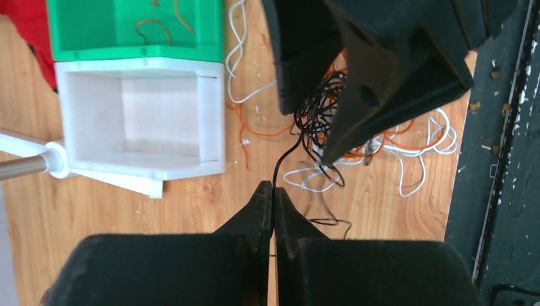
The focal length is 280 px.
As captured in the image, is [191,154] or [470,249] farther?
[191,154]

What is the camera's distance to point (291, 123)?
30.9 centimetres

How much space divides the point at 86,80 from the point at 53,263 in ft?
1.208

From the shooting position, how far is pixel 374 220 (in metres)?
0.299

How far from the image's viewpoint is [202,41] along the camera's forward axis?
0.910ft

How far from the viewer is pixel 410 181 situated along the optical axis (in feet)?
0.923

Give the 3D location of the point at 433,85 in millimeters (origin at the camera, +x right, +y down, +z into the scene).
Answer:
(62, -28, 107)

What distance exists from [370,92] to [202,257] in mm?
75

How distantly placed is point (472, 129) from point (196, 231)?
1.134 feet

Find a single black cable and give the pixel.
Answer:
(277,167)

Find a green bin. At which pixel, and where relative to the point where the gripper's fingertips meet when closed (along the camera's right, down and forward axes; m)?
(127, 48), offset (-0.142, -0.123, 0.115)

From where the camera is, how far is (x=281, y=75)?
0.141 meters

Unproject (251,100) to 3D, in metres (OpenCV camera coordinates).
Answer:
(-0.028, -0.064, 0.320)

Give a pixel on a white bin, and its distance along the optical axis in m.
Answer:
[210,115], 0.296 m

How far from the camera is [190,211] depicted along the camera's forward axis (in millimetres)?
374

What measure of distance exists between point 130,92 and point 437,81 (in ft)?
1.218

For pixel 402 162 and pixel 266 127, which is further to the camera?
pixel 266 127

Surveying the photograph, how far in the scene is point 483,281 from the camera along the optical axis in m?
0.276

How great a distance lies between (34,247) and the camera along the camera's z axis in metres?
0.493

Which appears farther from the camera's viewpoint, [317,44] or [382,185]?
[382,185]
